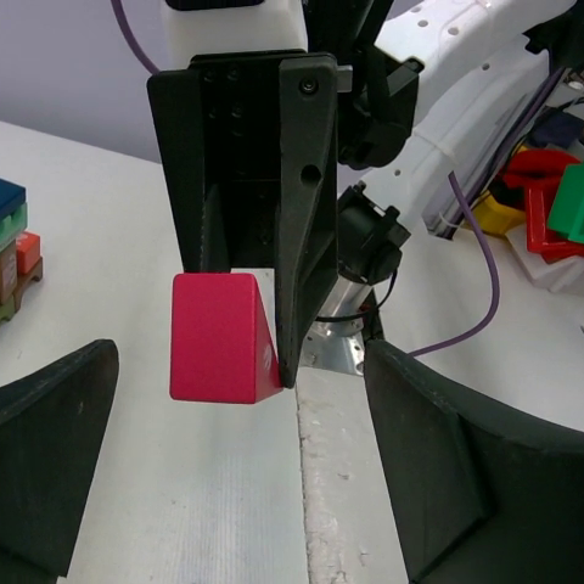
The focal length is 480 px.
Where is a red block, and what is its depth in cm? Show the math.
Position in the image: (223, 355)
Edges: (225, 274), (225, 402)
Apparent span = 402 - 274 = 128 px
Physical span ≈ 4.4 cm
Distance from the camera = focal length · physical span / apparent span = 480 · 4.4 / 128 = 16.5 cm
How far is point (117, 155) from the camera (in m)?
0.726
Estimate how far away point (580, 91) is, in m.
0.695
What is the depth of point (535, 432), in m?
0.076
